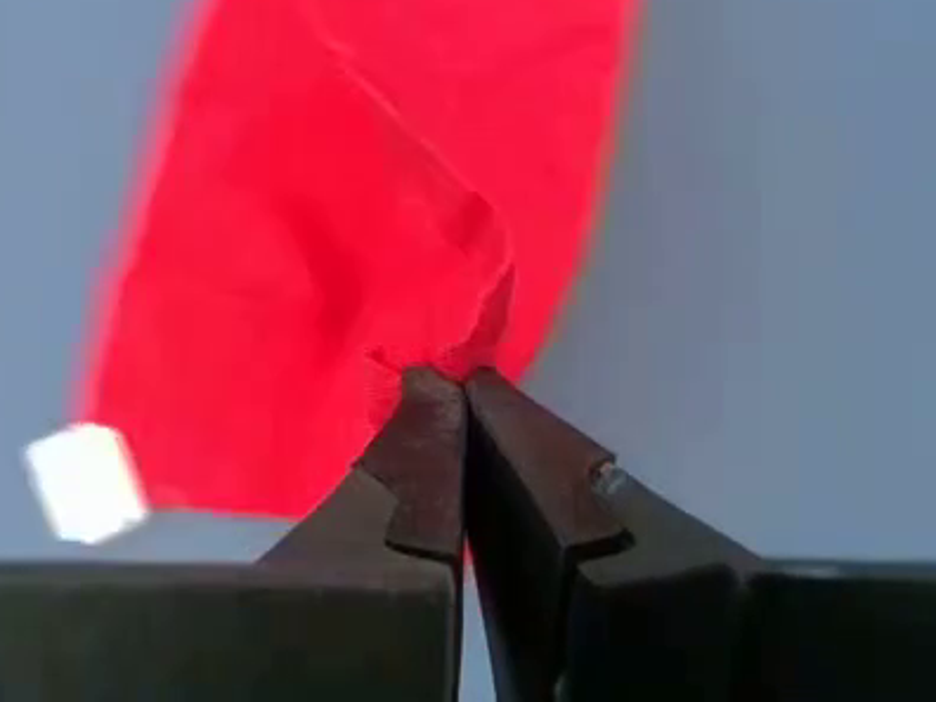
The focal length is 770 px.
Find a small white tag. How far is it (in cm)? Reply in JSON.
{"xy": [83, 481], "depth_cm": 38.1}
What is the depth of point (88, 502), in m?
0.378
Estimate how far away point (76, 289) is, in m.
0.409
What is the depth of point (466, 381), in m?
0.099
